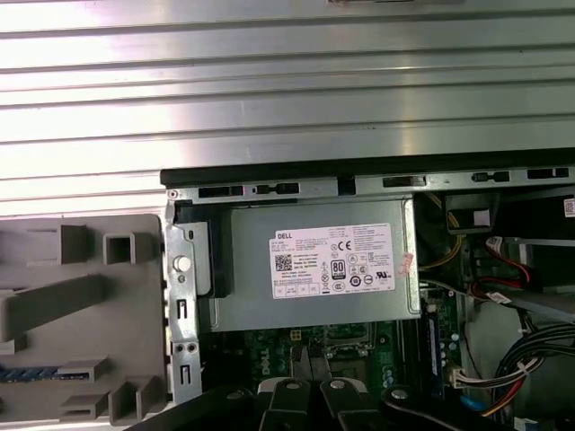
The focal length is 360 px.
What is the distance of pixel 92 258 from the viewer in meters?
0.373

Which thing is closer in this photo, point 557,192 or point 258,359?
point 557,192

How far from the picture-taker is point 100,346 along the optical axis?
369 millimetres

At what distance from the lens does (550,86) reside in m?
0.396

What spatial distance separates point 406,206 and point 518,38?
320mm

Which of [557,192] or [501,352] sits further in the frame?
[501,352]

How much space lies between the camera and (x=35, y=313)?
266 mm

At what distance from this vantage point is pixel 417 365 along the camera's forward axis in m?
0.358

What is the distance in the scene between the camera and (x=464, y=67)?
1.296 feet

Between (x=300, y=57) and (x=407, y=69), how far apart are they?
0.394 feet

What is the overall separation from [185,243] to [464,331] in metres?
0.315

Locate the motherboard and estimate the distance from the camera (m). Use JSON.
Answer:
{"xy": [270, 345], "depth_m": 0.361}

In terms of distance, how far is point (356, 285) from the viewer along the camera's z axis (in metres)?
0.224

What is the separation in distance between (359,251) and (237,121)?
230mm

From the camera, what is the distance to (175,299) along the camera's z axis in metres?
0.209

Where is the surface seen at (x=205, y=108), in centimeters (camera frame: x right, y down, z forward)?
(-9.0, -12.2, 38.7)

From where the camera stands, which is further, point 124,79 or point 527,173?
point 124,79

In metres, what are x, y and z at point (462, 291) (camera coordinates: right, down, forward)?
(0.177, 0.073, 0.358)
